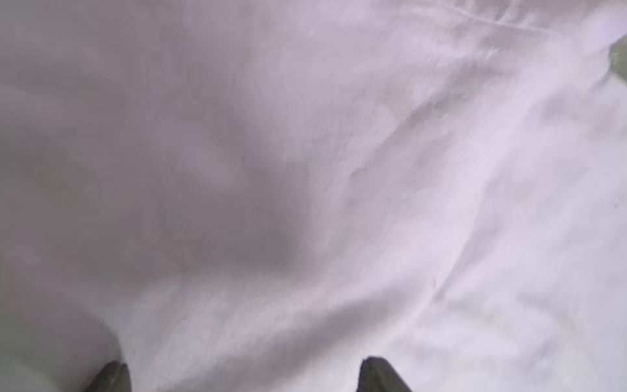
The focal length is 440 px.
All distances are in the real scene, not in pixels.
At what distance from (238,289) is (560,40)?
0.133 metres

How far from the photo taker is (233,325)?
0.358ft

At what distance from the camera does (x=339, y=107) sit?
119 mm

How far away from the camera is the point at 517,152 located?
0.537 feet

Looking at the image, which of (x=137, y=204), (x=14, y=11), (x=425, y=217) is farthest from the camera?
(x=425, y=217)

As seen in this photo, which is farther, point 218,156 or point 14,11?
point 218,156

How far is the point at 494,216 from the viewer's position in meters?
0.162

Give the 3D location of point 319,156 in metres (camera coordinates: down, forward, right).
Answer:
(-0.010, 0.118, 0.001)

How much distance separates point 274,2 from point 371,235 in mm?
66

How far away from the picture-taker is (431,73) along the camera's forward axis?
0.131 metres

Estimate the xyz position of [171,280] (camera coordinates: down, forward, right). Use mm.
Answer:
(18, 97, -32)

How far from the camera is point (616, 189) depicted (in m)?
0.220

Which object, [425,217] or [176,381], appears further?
[425,217]

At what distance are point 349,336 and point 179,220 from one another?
0.062m

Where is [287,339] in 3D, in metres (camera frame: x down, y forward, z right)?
(0.035, 0.120, -0.008)

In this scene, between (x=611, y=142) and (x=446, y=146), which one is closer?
(x=446, y=146)

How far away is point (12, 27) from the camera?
0.228ft

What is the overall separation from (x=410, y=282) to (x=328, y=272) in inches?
1.21

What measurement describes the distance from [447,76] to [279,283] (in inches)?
2.93

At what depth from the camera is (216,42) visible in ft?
0.313

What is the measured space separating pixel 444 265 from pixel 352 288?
36mm

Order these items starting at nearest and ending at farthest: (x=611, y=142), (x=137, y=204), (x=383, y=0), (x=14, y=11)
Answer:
1. (x=14, y=11)
2. (x=137, y=204)
3. (x=383, y=0)
4. (x=611, y=142)

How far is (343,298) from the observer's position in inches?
5.06
